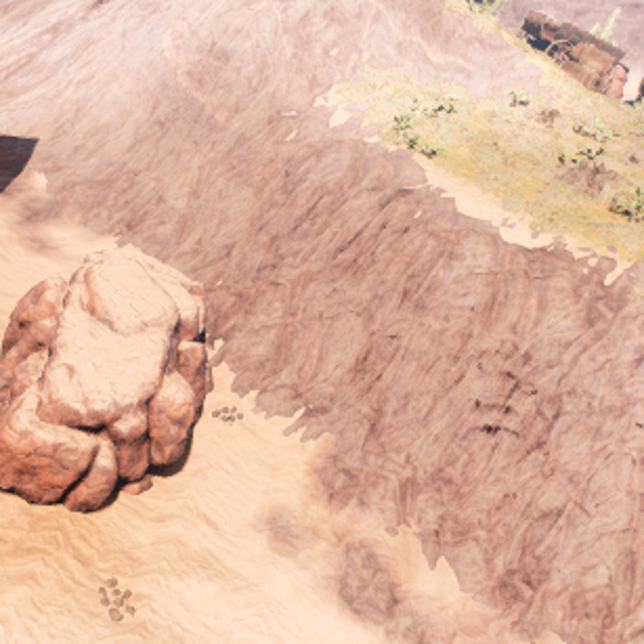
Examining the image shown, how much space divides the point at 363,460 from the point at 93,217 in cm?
853

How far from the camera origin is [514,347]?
11757mm

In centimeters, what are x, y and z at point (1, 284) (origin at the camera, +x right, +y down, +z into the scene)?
(-602, -73, 1227)

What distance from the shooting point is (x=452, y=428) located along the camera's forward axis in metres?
12.0

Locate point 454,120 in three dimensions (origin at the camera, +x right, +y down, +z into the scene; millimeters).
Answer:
(3327, -5159, 16938)

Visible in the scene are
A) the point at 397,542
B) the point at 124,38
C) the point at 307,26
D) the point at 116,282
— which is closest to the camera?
the point at 116,282

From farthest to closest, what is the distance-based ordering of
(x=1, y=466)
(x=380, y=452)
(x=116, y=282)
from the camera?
(x=380, y=452) → (x=116, y=282) → (x=1, y=466)

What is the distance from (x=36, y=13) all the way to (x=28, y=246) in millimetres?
13957

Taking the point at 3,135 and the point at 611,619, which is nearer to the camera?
the point at 611,619

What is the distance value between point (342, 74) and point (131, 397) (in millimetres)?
11635

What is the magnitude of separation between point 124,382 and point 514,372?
256 inches

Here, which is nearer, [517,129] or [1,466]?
[1,466]

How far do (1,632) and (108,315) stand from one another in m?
4.22

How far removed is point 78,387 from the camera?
28.6 feet

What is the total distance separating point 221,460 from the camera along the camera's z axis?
11023 millimetres

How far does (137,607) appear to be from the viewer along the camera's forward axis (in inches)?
325

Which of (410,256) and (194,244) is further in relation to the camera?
(194,244)

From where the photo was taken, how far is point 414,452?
39.5 feet

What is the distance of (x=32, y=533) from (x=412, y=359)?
6852 millimetres

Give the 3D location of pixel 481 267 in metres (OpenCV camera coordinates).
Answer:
(2.88, -1.03, 12.33)

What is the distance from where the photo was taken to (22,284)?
12.5 m

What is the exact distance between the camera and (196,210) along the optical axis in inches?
599

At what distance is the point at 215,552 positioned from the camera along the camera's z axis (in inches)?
372
